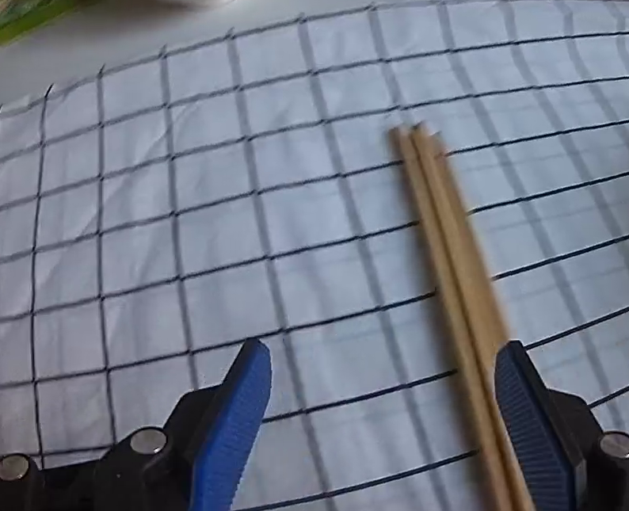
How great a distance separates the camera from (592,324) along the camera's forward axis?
0.705 ft

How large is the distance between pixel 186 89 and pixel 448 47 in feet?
0.572

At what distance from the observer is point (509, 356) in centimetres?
10.1

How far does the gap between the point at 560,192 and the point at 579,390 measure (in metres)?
0.114

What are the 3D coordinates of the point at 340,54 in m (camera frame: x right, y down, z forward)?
(0.014, -0.129, 0.293)

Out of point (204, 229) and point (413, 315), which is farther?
point (204, 229)

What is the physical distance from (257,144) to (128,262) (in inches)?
3.89

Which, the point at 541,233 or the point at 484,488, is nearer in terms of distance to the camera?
the point at 484,488

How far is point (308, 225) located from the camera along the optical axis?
25.1cm

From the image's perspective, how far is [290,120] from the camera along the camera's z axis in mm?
281

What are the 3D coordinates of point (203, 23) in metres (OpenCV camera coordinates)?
(-0.091, -0.175, 0.338)

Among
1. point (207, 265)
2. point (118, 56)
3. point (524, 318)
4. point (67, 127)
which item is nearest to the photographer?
point (524, 318)

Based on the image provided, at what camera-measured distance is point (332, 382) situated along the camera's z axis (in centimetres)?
21.6

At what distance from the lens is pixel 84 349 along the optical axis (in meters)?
0.231

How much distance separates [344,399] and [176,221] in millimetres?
129

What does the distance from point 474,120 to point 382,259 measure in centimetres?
11.0

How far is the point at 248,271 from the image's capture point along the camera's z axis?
0.797ft

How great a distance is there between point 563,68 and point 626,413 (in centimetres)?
23.3

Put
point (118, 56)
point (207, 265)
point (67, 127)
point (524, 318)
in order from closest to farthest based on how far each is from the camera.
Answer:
point (524, 318)
point (207, 265)
point (67, 127)
point (118, 56)

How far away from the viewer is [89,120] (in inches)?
11.41

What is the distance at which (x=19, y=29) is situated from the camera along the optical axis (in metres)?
0.355

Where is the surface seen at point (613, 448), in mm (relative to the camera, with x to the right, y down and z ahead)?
(49, 34, 66)

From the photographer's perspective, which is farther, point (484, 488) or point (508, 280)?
point (508, 280)
